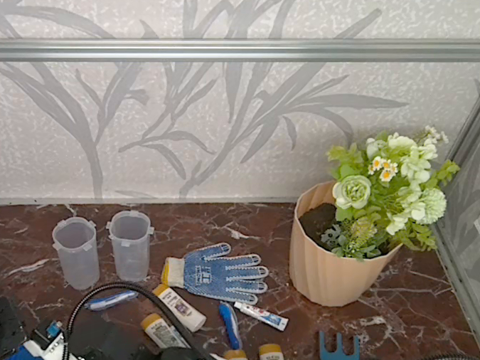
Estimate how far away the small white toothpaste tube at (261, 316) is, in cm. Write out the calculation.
True span ≈ 11.4 cm
Endpoints: (233, 306), (289, 326)
Apparent span = √((289 - 233)² + (326 - 306)²) = 59 px
Focal length ≈ 520 px
Depth = focal length · true span / apparent span = 520 · 11.4 / 59 = 100.5 cm
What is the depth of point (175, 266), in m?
1.10
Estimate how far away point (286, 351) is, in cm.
98.6
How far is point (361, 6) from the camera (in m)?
0.93
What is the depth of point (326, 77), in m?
1.03
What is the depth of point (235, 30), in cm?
96.3
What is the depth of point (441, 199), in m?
0.86
